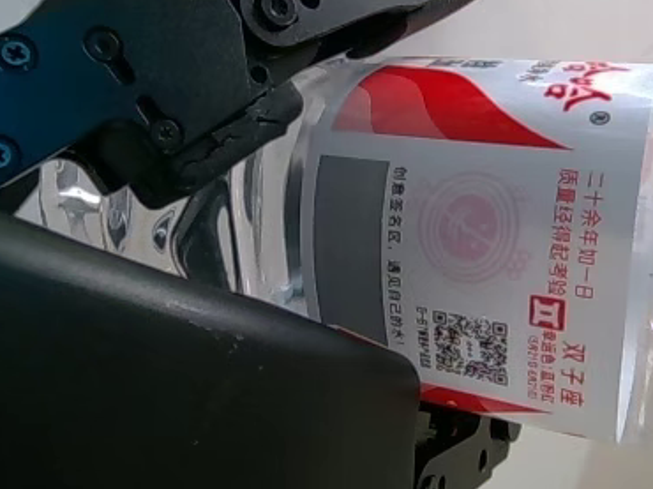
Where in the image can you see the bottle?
(533, 288)

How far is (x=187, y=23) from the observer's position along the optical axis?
80 millimetres

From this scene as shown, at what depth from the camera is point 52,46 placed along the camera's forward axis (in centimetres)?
7.4

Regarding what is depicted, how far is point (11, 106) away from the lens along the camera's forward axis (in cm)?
7.2

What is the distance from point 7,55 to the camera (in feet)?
0.23

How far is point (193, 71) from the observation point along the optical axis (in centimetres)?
8.1
